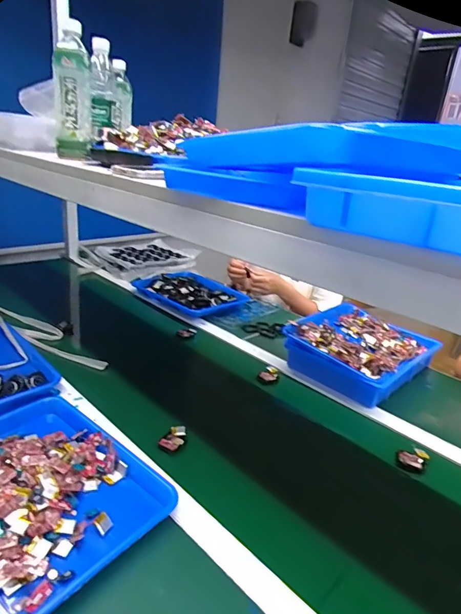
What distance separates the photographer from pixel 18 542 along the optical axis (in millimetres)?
475

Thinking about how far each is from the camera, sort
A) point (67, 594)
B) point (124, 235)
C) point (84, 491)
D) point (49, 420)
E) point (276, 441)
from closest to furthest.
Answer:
point (67, 594) → point (84, 491) → point (49, 420) → point (276, 441) → point (124, 235)

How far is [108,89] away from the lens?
0.84 meters

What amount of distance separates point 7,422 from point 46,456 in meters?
0.13

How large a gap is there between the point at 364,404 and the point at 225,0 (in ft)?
7.08

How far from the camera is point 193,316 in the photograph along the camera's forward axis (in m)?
1.10

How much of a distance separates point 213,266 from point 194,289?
79.1 centimetres

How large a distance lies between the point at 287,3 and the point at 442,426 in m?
2.54

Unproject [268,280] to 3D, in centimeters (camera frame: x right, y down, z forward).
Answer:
(11.3, -7.9, 122.0)

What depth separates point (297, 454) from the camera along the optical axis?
1186 mm

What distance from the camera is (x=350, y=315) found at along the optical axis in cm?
104.9

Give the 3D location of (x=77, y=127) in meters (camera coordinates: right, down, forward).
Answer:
(-0.260, -0.305, 0.690)

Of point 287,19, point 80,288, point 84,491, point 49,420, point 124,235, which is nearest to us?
point 84,491

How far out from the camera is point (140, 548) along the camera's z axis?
477 millimetres

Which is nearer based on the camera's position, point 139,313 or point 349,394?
point 349,394

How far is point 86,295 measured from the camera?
1.45 meters

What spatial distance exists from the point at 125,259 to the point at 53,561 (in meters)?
1.04

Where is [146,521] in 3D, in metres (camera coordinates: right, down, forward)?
(-0.103, 0.263, 0.498)

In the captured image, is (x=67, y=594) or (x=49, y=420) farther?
(x=49, y=420)

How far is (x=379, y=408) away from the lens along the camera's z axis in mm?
815

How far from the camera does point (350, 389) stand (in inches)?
32.06

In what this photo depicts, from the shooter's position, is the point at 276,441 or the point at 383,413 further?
the point at 276,441

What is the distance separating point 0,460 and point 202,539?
0.30 m
